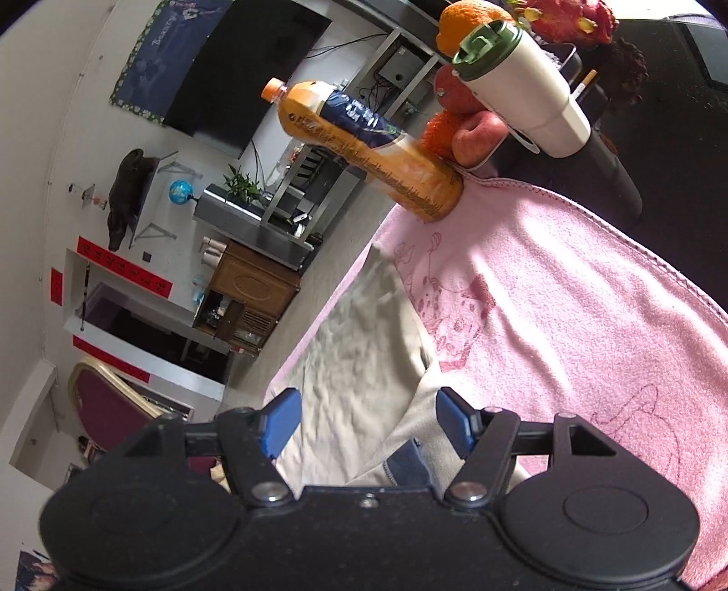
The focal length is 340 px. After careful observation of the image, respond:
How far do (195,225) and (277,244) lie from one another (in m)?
0.745

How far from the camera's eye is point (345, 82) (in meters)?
1.904

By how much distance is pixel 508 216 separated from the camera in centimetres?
34.3

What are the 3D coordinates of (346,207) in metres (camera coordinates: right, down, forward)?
(-0.176, -0.790, 2.408)

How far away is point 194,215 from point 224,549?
263.6 cm

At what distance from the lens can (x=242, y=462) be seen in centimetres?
6.6

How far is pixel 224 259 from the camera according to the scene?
2283 millimetres

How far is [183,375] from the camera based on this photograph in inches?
140.85

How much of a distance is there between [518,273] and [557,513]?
11.35 inches

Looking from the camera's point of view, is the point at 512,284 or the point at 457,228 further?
the point at 457,228

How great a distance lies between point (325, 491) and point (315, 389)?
53.2 cm

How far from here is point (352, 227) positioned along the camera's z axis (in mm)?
2081

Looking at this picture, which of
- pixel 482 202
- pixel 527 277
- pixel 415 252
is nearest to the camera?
pixel 527 277

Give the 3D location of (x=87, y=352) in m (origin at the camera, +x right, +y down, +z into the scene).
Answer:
(-3.426, 0.461, 3.018)

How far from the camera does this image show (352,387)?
1.541 feet

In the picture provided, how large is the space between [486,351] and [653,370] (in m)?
0.159

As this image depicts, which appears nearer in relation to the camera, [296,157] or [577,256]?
[577,256]

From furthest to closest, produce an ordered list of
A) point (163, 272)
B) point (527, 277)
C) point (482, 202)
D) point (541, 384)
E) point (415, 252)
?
point (163, 272) > point (415, 252) > point (482, 202) > point (527, 277) > point (541, 384)

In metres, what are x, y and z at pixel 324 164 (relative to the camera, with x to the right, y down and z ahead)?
(-0.328, -1.053, 2.209)

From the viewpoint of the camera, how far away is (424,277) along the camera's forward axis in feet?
1.442

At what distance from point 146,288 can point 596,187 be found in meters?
3.371

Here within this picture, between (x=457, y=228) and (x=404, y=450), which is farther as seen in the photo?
(x=457, y=228)

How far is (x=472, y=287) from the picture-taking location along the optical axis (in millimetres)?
351
